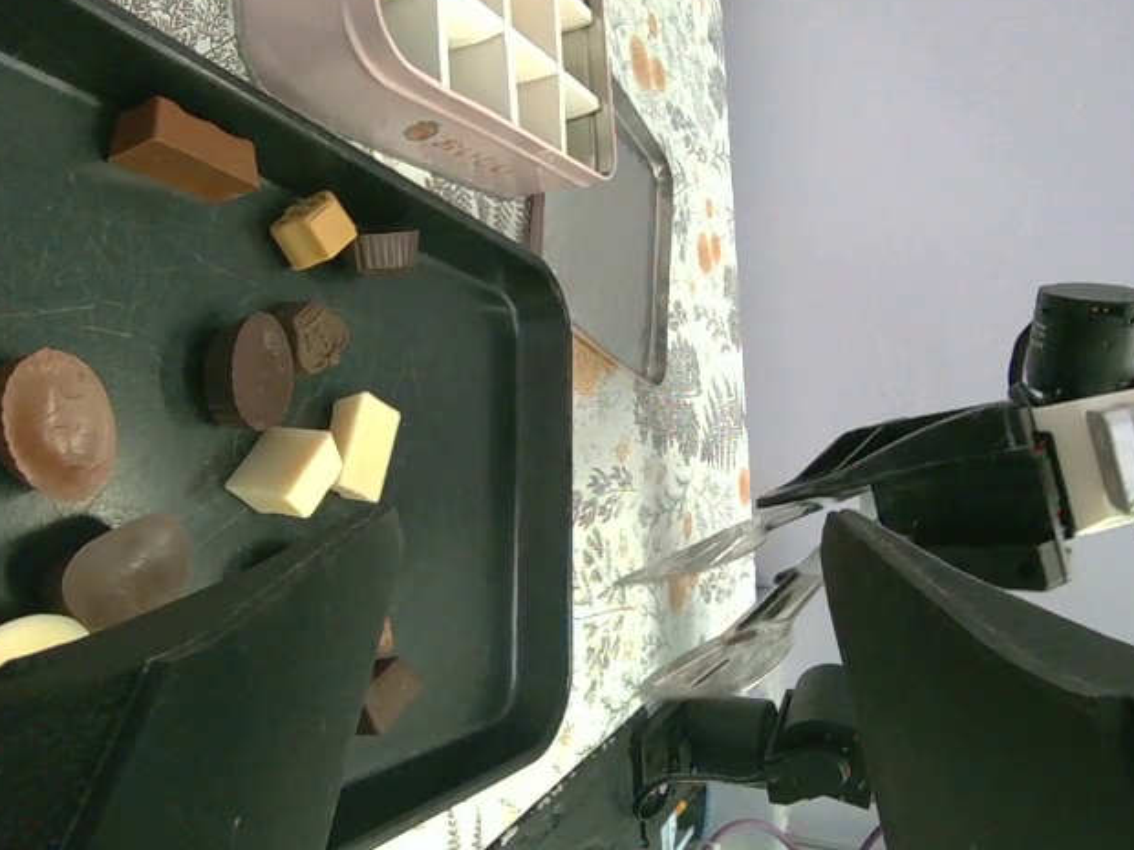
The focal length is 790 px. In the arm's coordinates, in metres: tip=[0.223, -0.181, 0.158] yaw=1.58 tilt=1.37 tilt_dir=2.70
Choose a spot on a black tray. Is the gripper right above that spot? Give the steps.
Black tray: pixel (103, 269)
Where the gripper would land: (148, 534)
Offset right in the image ≈ -0.011 m
Offset up in the image ≈ 0.072 m
Image right, in the arm's axes = (cos(yaw), sin(yaw)) = (cos(1.58), sin(1.58)) = (-0.009, 1.000)
Image up, in the arm's axes = (-sin(yaw), cos(yaw)) = (-1.000, -0.009)
Move = offset right × image right + offset up × image up = -0.011 × (-0.009, 1.000) + 0.072 × (-1.000, -0.009) = (-0.072, -0.012) m
Target = tip + move = (0.223, -0.181) + (-0.072, -0.012) = (0.151, -0.193) m
Distance to move = √((-0.072)² + (-0.012)²) = 0.073 m
Lined up (within 0.02 m)? 0.073 ≥ 0.02, so no
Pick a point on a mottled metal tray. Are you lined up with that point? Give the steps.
Mottled metal tray: pixel (599, 236)
Where the gripper would land: (148, 534)
Offset right in the image ≈ 0.287 m
Offset up in the image ≈ 0.206 m
Image right, in the arm's axes = (cos(yaw), sin(yaw)) = (cos(1.58), sin(1.58)) = (-0.009, 1.000)
Image up, in the arm's axes = (-sin(yaw), cos(yaw)) = (-1.000, -0.009)
Move = offset right × image right + offset up × image up = 0.287 × (-0.009, 1.000) + 0.206 × (-1.000, -0.009) = (-0.209, 0.285) m
Target = tip + move = (0.223, -0.181) + (-0.209, 0.285) = (0.014, 0.104) m
Distance to move = √((-0.209)² + 0.285²) = 0.353 m
Lined up (within 0.02 m)? 0.353 ≥ 0.02, so no
